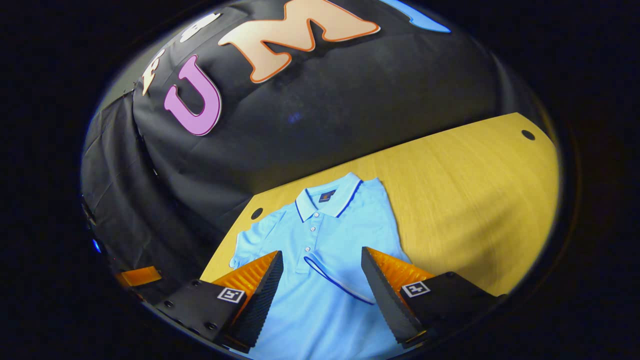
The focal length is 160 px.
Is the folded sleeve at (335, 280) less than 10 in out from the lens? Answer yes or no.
yes
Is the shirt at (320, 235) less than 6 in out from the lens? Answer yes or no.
no
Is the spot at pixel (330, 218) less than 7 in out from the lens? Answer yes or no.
no
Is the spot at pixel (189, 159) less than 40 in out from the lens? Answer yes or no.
yes
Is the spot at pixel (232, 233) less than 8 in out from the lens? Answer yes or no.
no
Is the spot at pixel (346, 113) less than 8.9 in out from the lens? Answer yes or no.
no
